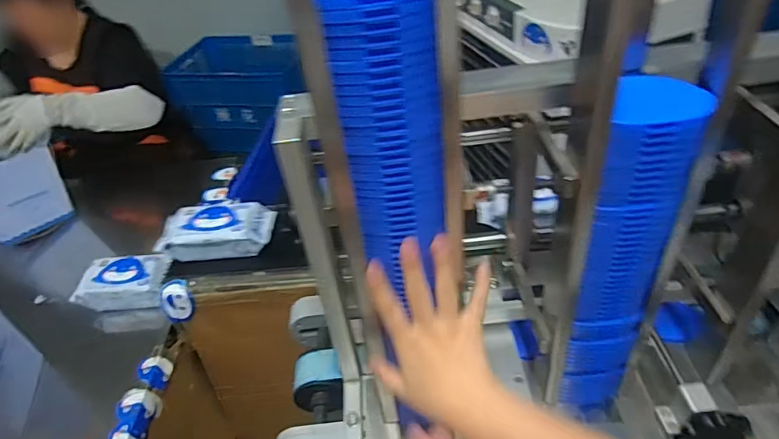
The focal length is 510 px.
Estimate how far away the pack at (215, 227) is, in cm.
106.2
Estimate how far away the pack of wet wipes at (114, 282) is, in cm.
112.8
